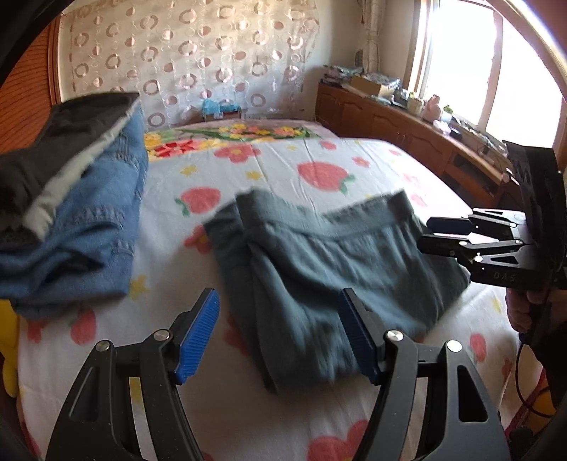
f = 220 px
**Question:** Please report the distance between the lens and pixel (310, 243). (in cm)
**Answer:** 15.5 centimetres

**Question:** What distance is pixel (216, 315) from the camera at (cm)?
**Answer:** 11.0 centimetres

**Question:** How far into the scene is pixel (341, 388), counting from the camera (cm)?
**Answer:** 10.9 centimetres

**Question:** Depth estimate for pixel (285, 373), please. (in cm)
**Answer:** 10.3 centimetres

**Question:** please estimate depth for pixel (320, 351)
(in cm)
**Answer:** 10.7 centimetres

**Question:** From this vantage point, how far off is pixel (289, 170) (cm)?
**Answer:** 26.9 centimetres

